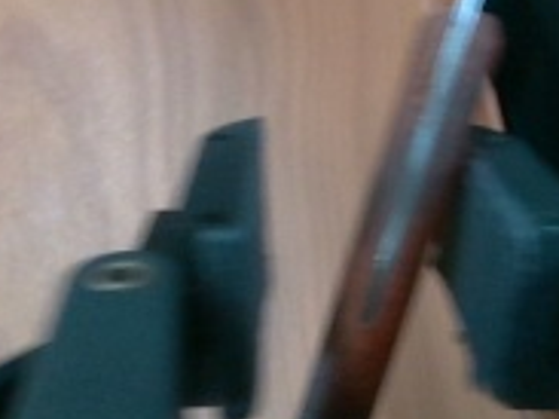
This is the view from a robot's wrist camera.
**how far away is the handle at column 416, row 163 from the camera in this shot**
9.8cm

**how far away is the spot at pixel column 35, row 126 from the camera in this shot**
19.5cm

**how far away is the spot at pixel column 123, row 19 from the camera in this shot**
20.5cm

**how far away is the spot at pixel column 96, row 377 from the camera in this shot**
6.5cm

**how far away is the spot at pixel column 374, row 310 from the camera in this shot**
9.5cm

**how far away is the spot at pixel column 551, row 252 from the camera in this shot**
7.8cm

